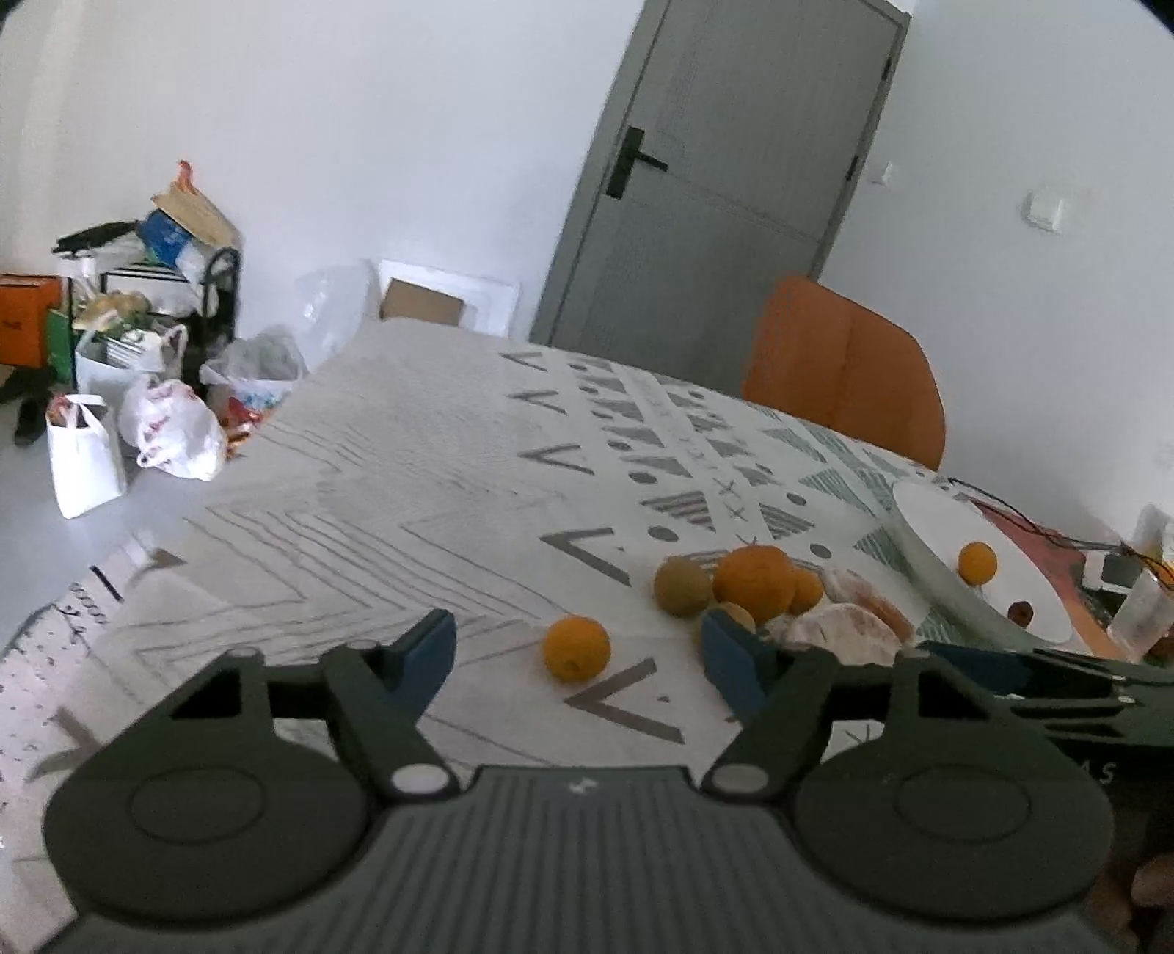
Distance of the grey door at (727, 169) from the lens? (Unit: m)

1.420 metres

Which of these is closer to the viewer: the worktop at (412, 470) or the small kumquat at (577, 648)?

The small kumquat

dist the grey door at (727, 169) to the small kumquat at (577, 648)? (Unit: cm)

167.0 centimetres

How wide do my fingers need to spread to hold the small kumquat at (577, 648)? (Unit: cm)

2.4 centimetres

